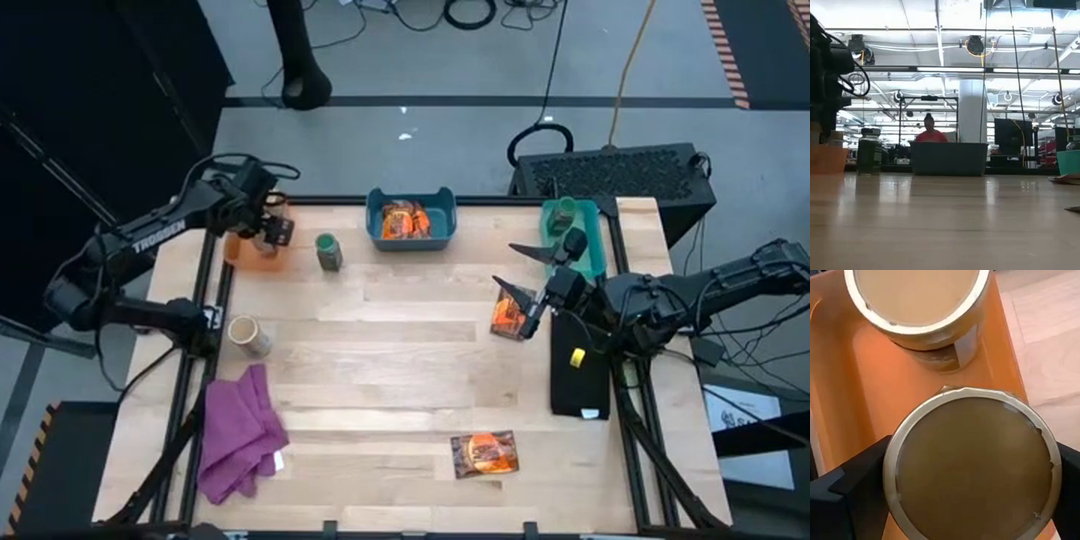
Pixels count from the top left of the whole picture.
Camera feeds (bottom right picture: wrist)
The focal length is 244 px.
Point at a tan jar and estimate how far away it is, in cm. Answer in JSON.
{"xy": [972, 466], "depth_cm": 8.4}
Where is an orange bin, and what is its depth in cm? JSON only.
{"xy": [867, 383], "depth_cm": 21.2}
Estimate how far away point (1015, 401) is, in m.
0.08
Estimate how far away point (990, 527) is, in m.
0.08
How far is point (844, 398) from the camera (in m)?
0.19
